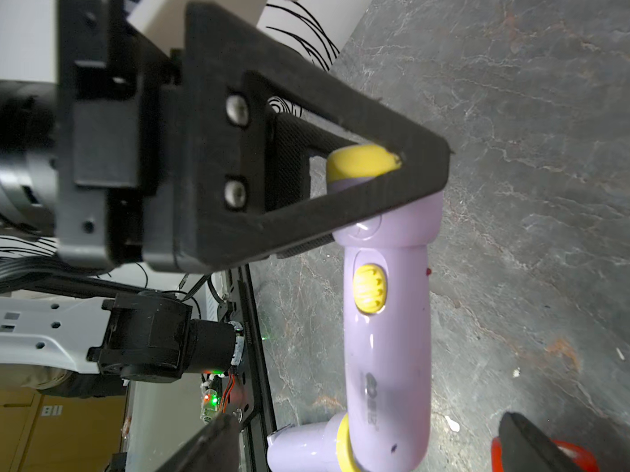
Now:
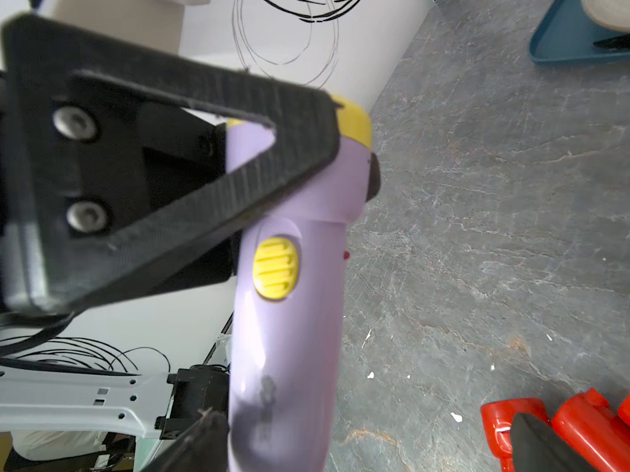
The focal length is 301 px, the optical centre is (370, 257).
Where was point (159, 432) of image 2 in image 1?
[94, 365]
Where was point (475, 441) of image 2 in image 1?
[472, 463]
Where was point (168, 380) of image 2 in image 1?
[104, 306]
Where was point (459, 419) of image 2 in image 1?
[455, 427]
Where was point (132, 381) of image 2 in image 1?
[54, 306]
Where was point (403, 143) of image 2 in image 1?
[434, 18]
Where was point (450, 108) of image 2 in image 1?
out of view
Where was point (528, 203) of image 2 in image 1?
[627, 126]
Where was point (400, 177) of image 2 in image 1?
[423, 70]
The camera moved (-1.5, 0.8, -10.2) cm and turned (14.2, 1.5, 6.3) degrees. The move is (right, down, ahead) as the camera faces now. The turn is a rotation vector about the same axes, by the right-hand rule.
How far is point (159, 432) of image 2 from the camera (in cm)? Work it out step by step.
In image 1: (94, 365)
Lens distortion: small, but non-square pixels can throw off triangulation
Depth by eye ≈ 35.1 cm
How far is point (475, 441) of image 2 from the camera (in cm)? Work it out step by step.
In image 1: (472, 463)
Lens distortion: small, but non-square pixels can throw off triangulation
Depth by eye ≈ 25.8 cm
